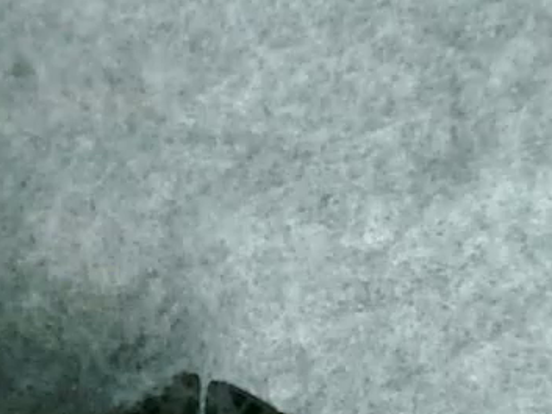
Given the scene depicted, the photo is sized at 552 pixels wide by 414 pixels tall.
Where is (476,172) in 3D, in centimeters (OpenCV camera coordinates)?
(4.0, -0.7, 14.3)

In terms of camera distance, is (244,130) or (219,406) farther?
(244,130)

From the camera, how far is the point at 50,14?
0.148 meters

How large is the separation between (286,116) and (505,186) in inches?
1.80

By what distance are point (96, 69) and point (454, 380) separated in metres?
0.094

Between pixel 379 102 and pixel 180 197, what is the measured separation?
0.146ft

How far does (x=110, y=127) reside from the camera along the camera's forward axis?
0.142m

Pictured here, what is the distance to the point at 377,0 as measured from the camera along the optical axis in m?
0.151

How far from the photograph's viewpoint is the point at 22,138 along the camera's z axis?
0.463ft

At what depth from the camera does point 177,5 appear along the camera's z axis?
0.149 meters

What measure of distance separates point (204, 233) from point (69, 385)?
0.127 ft

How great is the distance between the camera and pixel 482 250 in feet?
0.459

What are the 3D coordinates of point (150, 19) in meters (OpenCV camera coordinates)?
(-0.026, -0.039, 0.148)

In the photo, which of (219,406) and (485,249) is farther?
(485,249)

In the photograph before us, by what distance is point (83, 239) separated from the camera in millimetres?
137

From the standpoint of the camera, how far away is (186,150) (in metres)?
0.142

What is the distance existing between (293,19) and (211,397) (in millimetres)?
79

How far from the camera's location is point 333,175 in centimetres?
14.2

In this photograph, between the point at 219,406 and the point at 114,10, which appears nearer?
the point at 219,406

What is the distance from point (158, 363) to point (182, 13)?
2.83 inches

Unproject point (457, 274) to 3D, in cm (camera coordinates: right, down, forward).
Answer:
(3.5, 1.3, 13.9)
